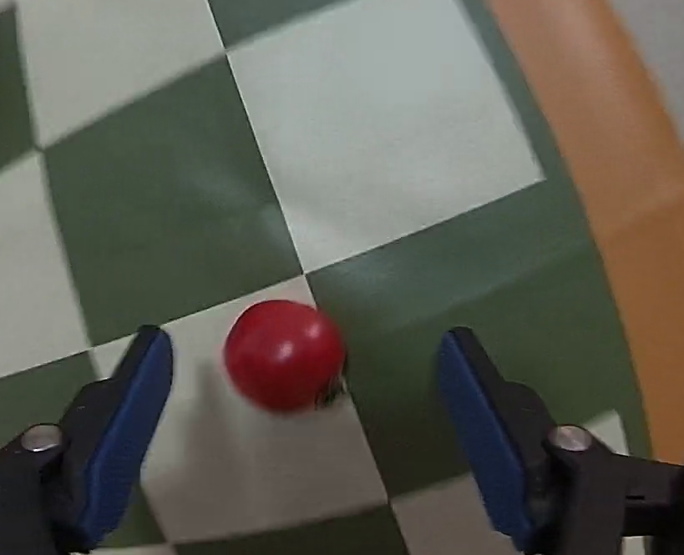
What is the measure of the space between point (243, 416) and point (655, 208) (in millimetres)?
144

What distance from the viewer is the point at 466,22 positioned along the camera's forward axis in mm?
144

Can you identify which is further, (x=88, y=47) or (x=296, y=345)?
(x=88, y=47)

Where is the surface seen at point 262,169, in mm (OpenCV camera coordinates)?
(-24, -33, 154)

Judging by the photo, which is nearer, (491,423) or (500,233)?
(491,423)

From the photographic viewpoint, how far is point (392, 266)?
15.0 centimetres

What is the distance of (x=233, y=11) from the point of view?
15.4 centimetres

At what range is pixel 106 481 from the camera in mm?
78

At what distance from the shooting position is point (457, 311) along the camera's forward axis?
0.149 meters

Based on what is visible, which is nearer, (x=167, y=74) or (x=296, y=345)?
(x=296, y=345)

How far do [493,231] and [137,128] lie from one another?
0.120m

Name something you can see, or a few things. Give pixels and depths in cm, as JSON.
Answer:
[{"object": "checkered tablecloth", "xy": [158, 104], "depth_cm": 15.8}]

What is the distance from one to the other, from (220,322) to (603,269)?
11.9cm

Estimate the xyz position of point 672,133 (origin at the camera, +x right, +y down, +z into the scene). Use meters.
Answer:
(0.108, -0.041, 0.136)

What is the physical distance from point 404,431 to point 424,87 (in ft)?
0.342

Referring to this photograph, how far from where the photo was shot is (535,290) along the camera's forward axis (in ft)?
0.477

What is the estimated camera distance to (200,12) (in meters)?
0.155

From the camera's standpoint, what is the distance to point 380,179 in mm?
150
